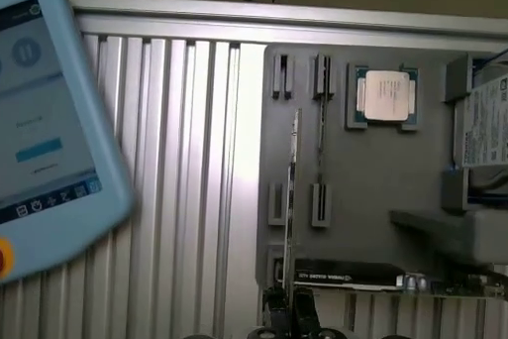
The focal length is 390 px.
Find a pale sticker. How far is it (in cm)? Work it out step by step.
Location: (495, 104)
Opposite edges: (494, 79), (494, 165)
Span in the image = 165 - 79 = 86 px
True span ≈ 6.2 cm
Distance = focal length · true span / span in the image = 390 · 6.2 / 86 = 28.1 cm
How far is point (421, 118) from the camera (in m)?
0.332
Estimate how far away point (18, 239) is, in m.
0.313
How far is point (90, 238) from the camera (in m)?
0.314
